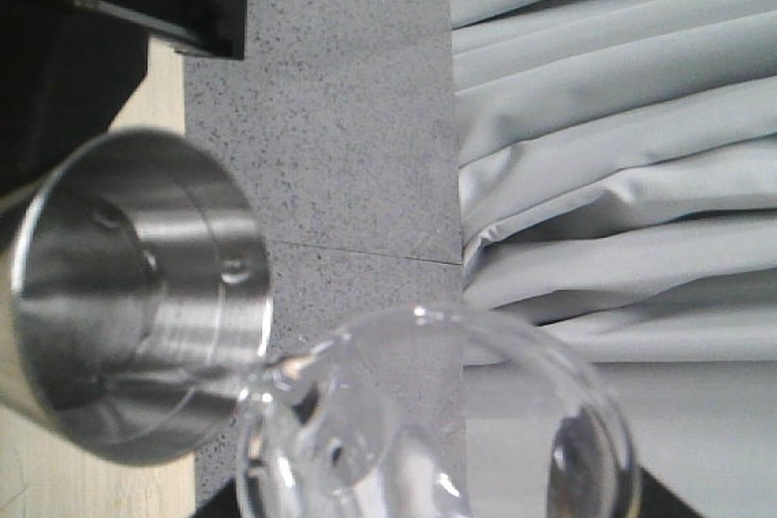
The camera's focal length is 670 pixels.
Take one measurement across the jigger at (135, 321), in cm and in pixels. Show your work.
Physical size ≈ 4.5 cm
Opposite edges: (135, 130), (135, 462)
Apparent size = 462 − 130 = 332 px
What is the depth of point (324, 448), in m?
0.106
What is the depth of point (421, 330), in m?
0.141
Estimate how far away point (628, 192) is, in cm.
48.7
